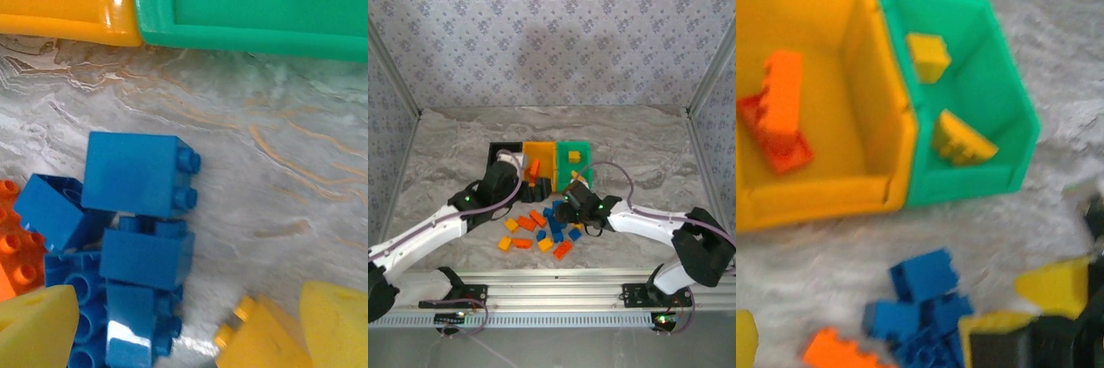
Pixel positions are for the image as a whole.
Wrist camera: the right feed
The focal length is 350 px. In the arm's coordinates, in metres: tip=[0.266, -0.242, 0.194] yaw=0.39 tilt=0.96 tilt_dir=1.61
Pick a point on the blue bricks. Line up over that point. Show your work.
Blue bricks: at (921, 314)
Where the gripper would land: (825, 347)
Error right in the picture ~ 0.069 m
Error up in the picture ~ 0.025 m
Picture right, in the arm's axes = (cos(yaw), sin(yaw)) = (cos(0.39), sin(0.39)) = (0.925, 0.380)
Picture up, in the arm's axes = (-sin(yaw), cos(yaw)) = (-0.380, 0.925)
Move = error right * picture right + error up * picture up = 0.069 * (0.925, 0.380) + 0.025 * (-0.380, 0.925) = (0.054, 0.049) m
Goal = tip + move = (0.266, -0.242) + (0.054, 0.049) = (0.320, -0.193) m
Distance to move = sqrt(0.054**2 + 0.049**2) = 0.073 m
Lined up to begin with (within 0.02 m)? 0.073 >= 0.02, so no
